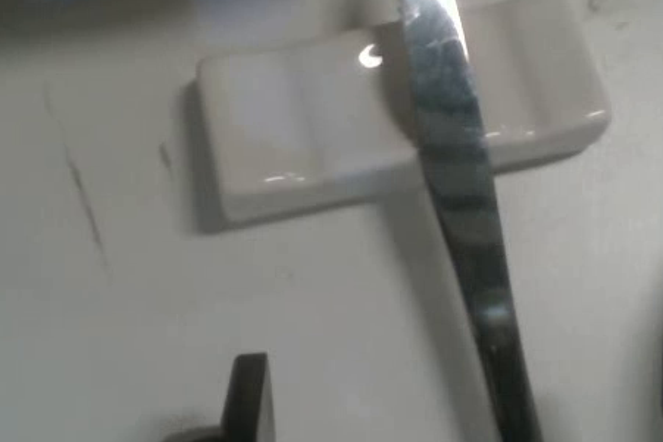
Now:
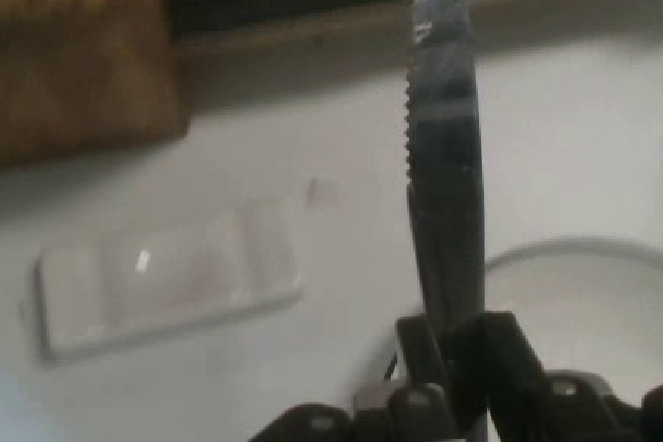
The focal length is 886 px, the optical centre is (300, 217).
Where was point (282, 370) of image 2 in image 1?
[570, 254]
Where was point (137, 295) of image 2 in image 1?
[354, 126]
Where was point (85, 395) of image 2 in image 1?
[268, 284]
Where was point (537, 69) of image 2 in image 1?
out of view
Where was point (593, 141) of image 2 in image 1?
out of view
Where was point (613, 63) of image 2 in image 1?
out of view
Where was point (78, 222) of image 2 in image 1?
[248, 30]
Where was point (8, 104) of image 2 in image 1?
out of view
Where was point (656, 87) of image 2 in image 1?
out of view
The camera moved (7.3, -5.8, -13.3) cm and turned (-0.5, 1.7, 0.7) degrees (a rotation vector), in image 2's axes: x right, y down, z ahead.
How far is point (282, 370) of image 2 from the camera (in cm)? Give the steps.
Match in image 1: (570, 254)
Lens distortion: small
Without the rotation = (570, 254) rotated by (0.5, -1.7, -0.7) degrees = (542, 243)
Shift in x = 542 - 282 = 260 px
Pixels from centre = 542 - 300 = 242 px
Depth = (focal length * move right - pixels from centre * move ahead) / shift = (886 * 7.3 - 242 * (-13.3)) / 260 = (6467.8 - (-3218.6)) / 260 = 9686.4 / 260 = 37.3 cm
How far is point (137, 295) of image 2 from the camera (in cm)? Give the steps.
Match in image 1: (354, 126)
Lens distortion: small
Without the rotation = (354, 126) rotated by (0.5, -1.7, -0.7) degrees = (327, 118)
Shift in x = 327 - 137 = 190 px
Pixels from centre = 327 - 300 = 27 px
Depth = (focal length * move right - pixels from centre * move ahead) / shift = (886 * 7.3 - 27 * (-13.3)) / 190 = (6467.8 - (-359.1)) / 190 = 6826.9 / 190 = 35.9 cm
